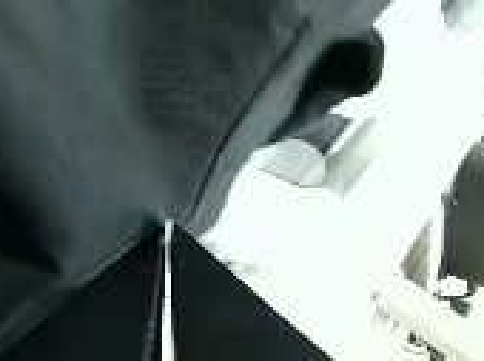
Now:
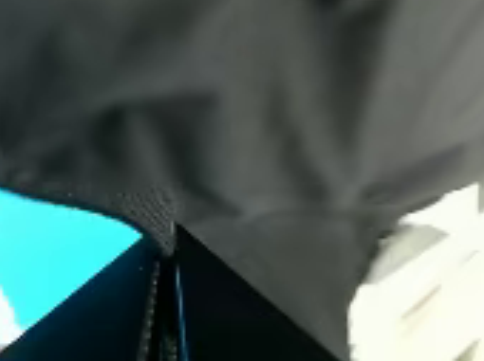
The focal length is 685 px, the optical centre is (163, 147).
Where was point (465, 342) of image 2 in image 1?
[411, 241]
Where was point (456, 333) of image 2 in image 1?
[400, 241]
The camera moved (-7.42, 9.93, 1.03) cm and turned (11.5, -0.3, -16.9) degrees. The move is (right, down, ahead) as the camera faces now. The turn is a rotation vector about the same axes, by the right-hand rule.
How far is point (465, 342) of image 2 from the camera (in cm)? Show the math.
In image 1: (411, 241)
Lens distortion: small
Corrected for the turn = (411, 241) rotated by (-11.5, 0.3, 16.9) degrees = (369, 460)
Shift in y = 460 - 342 = 118 px
Pixels from centre = 460 - 147 = 313 px
Depth = (focal length × move down - pixels from centre × move ahead) / shift = (685 × 9.93 - 313 × 1.03) / 118 = (6802.05 - 322.39) / 118 = 6479.66 / 118 = 54.9 cm
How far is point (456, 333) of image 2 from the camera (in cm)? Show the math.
In image 1: (400, 241)
Lens distortion: small
Corrected for the turn = (400, 241) rotated by (-11.5, 0.3, 16.9) degrees = (357, 457)
Shift in y = 457 - 333 = 124 px
Pixels from centre = 457 - 147 = 310 px
Depth = (focal length × move down - pixels from centre × move ahead) / shift = (685 × 9.93 - 310 × 1.03) / 124 = (6802.05 - 319.3) / 124 = 6482.75 / 124 = 52.3 cm
